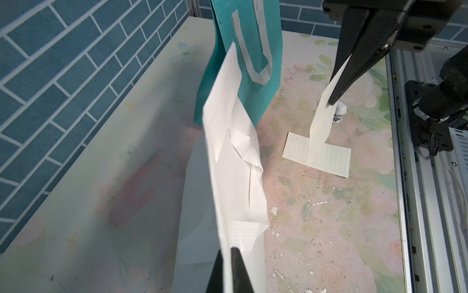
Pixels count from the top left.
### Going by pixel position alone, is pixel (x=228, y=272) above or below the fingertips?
below

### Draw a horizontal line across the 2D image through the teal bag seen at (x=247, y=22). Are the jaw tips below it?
yes

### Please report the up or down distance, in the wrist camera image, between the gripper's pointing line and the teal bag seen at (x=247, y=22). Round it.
0.15 m up

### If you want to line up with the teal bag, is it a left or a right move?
right

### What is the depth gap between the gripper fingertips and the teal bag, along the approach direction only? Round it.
0.24 m

